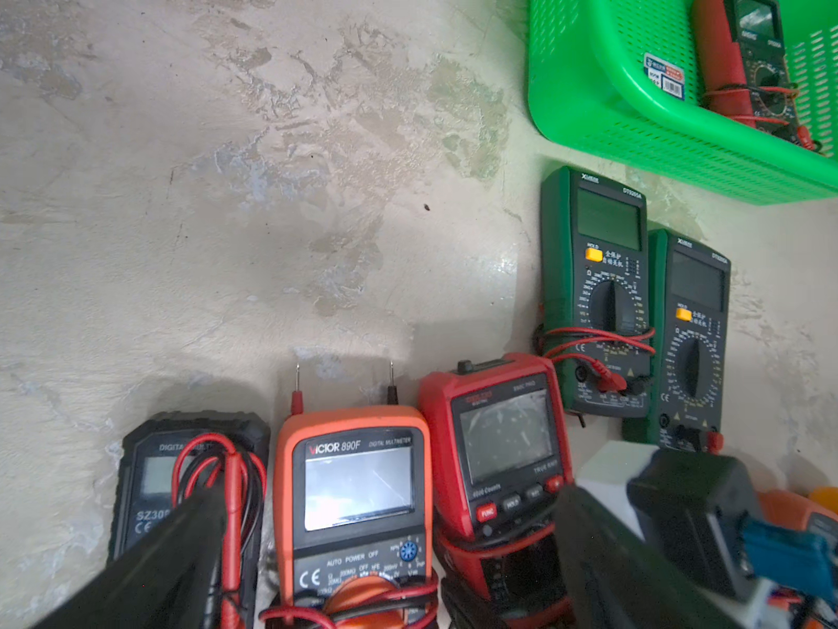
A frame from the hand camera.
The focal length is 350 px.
A crop window is centered on the green multimeter at (595, 265). To re-center it on the orange multimeter at (354, 468), which way should it slide, right or left?
A: left
B: right
A: left
Scanning the photo bottom row first and moving up, which gets encountered later, the orange multimeter at (354, 468) or the green multimeter at (595, 265)?
A: the green multimeter
B: the orange multimeter
A: the green multimeter
To keep a tool well away from the green multimeter at (595, 265), on which side of the black multimeter at (152, 446) should it wait, right or left in the image?
A: right
B: left
B: left
Explaining to a person looking back at the camera: is the black multimeter at (152, 446) on their left or right relative to the orange multimeter at (354, 468)?
A: right
B: left
A: right
To drag a selection box from the center of the orange multimeter at (354, 468) to the center of the green multimeter at (595, 265) in top-origin pixel coordinates, would the y displacement be positive or negative?
A: negative
B: positive
A: negative
